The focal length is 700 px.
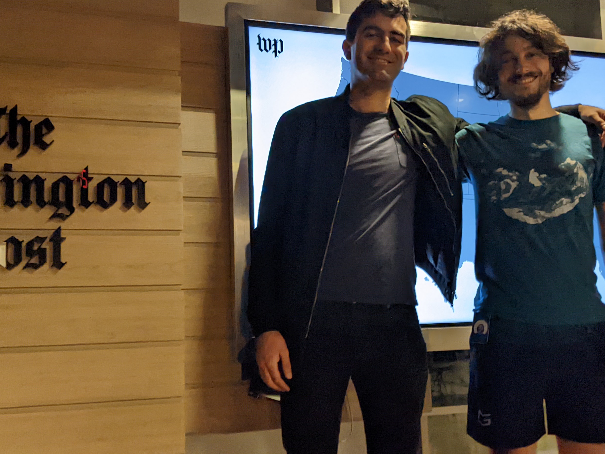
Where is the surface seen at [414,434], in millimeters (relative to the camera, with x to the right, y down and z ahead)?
(250, 464, 1556)

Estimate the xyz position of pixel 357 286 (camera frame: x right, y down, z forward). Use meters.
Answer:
(0.12, 0.13, 1.55)

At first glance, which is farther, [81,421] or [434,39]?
[434,39]

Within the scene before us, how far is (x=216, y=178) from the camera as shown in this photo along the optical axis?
204 cm

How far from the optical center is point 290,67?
7.02 feet

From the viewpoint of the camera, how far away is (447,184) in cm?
167

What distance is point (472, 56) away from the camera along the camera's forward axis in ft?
7.68

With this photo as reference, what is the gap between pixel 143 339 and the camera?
5.94ft

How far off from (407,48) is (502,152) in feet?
1.16

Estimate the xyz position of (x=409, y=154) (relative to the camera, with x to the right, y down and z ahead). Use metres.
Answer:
(0.26, -0.18, 1.67)

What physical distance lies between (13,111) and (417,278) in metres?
1.20

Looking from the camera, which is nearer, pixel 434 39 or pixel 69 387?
pixel 69 387

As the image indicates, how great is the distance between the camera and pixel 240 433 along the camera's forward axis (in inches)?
86.2

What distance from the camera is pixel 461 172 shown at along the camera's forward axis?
1798 mm

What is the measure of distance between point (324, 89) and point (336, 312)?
89 cm

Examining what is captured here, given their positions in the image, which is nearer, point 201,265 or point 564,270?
point 564,270

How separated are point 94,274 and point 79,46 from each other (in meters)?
0.59

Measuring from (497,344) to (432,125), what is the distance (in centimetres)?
55

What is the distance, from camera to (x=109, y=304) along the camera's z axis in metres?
1.79

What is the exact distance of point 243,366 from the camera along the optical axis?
1803mm

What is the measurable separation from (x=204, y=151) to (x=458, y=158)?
2.40 feet
